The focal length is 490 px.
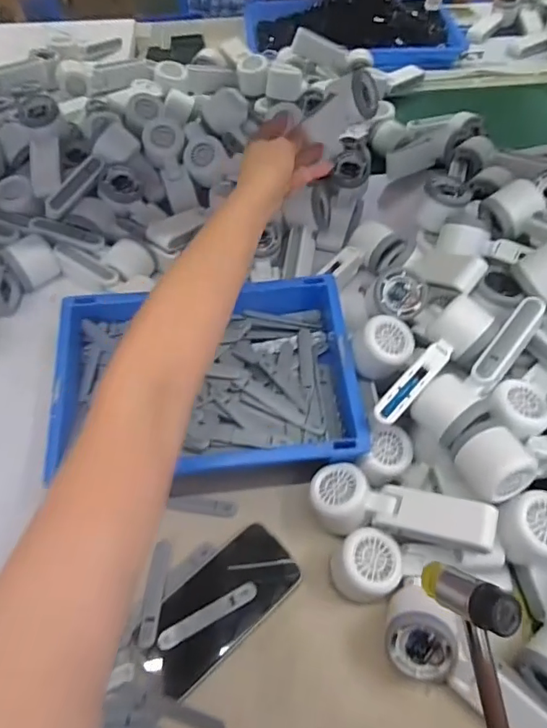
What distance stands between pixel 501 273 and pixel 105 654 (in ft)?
1.659

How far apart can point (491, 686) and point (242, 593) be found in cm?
23.4

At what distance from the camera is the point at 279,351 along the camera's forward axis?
57.3cm

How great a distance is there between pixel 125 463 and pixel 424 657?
0.303 metres

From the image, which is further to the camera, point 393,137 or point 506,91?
point 506,91

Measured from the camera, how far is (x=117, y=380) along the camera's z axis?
0.334 metres

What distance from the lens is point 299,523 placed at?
1.652ft

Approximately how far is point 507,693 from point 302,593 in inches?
7.30

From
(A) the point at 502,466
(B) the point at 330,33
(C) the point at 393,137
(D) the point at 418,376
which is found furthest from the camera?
(B) the point at 330,33

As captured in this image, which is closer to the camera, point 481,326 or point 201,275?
point 201,275

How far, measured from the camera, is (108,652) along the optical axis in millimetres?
242

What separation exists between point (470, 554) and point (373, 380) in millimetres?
195

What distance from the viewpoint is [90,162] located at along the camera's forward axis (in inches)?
26.31

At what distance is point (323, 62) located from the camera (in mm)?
977

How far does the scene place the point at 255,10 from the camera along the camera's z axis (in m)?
1.170

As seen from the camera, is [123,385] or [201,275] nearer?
[123,385]

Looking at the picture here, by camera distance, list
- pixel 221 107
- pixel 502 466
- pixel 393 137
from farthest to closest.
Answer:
pixel 393 137
pixel 221 107
pixel 502 466

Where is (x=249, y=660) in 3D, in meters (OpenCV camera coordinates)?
(-0.021, 0.267, 0.444)

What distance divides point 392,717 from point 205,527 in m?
0.236

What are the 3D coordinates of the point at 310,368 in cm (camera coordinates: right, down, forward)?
(4.2, 0.5, 55.5)

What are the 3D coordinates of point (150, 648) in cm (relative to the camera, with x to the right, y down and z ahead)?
(-11.1, 25.6, 44.3)

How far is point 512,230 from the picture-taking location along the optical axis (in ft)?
1.864

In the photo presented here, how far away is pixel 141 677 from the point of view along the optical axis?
433 millimetres
